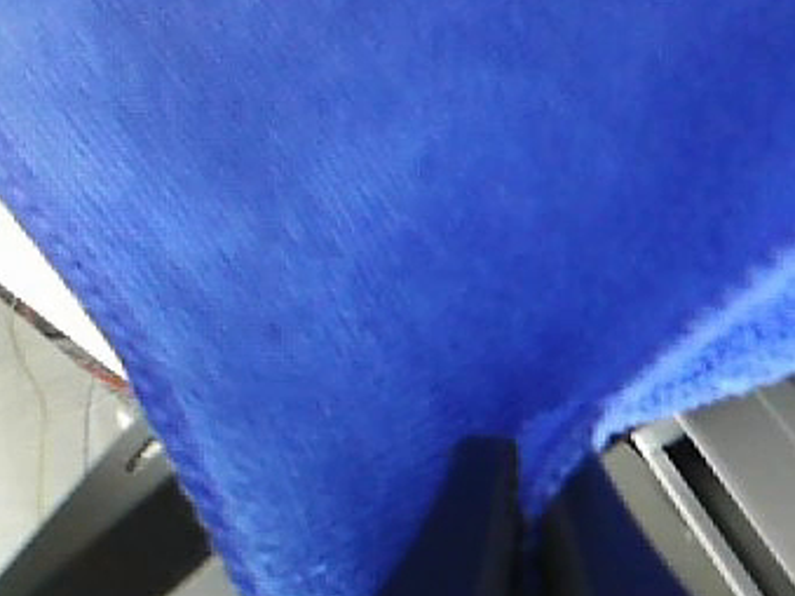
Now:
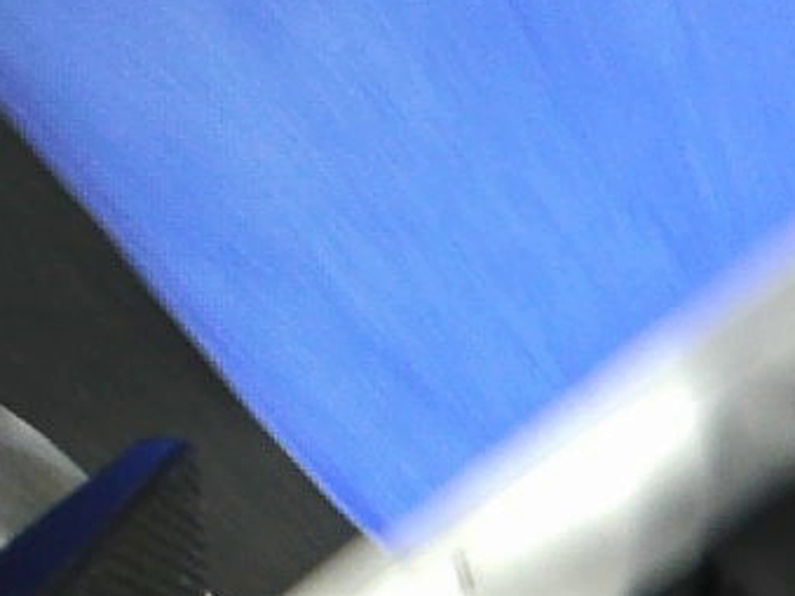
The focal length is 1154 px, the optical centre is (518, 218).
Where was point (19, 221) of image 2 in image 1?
out of view
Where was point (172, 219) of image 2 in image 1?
out of view
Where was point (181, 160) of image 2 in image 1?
out of view
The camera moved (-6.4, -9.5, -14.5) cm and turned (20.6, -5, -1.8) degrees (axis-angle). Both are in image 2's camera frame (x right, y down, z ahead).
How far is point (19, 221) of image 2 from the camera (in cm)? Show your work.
In image 1: out of view, so can't triangulate
Depth by eye: about 22.7 cm
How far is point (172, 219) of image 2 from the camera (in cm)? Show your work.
In image 1: out of view, so can't triangulate
Depth by eye: about 23.3 cm
